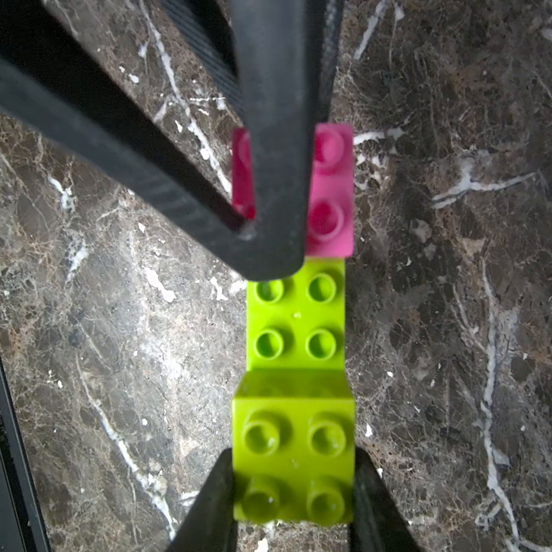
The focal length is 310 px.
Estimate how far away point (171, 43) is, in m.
0.230
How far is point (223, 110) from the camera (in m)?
0.227
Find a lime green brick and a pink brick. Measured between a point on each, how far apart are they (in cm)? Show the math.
Lime green brick: pixel (292, 407), depth ≈ 7.8 cm
Pink brick: pixel (332, 190), depth ≈ 7.7 cm
Offset in the image plane ≈ 5.2 cm
Depth offset = 7.8 - 7.7 = 0.1 cm
Total distance = √(offset in the image plane² + depth offset²) = √(5.2² + 0.1²) = 5.2 cm
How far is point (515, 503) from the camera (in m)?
0.213
